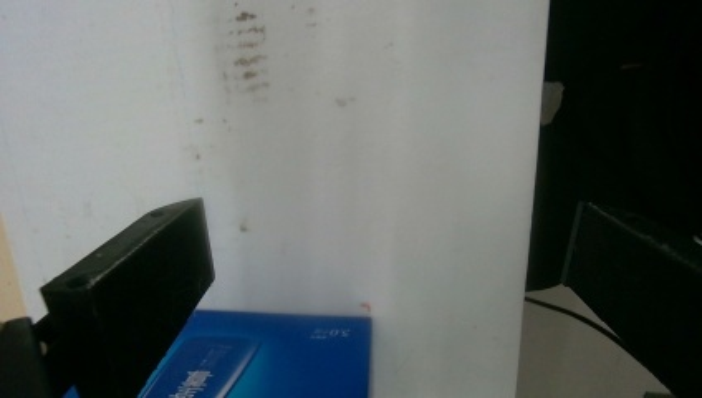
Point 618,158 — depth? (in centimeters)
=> 36 cm.
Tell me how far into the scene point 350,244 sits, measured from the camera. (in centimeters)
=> 33 cm.
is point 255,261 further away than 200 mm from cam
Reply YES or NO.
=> YES.
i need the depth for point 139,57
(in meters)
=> 0.30 m.
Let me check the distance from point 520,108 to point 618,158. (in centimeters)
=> 15 cm.
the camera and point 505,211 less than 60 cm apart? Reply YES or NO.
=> YES.
